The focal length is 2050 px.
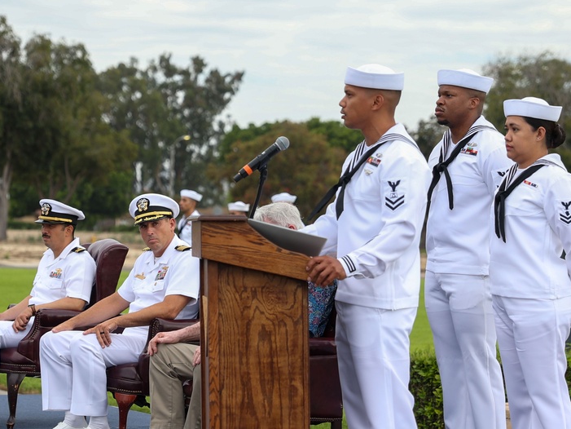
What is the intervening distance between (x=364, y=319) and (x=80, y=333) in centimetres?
500

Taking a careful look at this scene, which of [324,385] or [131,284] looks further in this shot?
[131,284]

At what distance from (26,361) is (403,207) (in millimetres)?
6490

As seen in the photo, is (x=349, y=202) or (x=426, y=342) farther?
(x=426, y=342)

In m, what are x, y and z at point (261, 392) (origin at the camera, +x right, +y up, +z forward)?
(-0.10, -0.72, 8.25)

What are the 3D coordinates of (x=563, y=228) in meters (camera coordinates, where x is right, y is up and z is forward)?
(1.25, -0.06, 9.28)

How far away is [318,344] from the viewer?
1090 cm

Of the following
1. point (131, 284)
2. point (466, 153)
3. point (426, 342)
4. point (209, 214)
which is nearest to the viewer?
point (209, 214)

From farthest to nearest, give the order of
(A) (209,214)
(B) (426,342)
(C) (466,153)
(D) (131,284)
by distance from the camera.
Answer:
(B) (426,342), (D) (131,284), (C) (466,153), (A) (209,214)

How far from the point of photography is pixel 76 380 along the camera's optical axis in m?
13.1

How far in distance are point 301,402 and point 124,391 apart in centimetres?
475

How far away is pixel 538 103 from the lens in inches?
381

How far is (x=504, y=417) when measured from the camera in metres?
10.1

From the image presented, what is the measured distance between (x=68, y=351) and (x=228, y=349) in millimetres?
5429

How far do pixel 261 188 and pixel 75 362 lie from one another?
4.64 m

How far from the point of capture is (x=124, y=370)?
13.1m

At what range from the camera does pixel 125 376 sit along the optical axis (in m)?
13.0

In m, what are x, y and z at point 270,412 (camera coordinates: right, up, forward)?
(-0.06, -0.80, 8.28)

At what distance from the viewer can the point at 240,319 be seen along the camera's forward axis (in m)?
8.21

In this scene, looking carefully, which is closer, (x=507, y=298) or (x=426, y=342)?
(x=507, y=298)

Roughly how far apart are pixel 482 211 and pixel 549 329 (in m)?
1.03

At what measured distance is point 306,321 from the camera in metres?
8.40

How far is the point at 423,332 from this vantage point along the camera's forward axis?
107ft
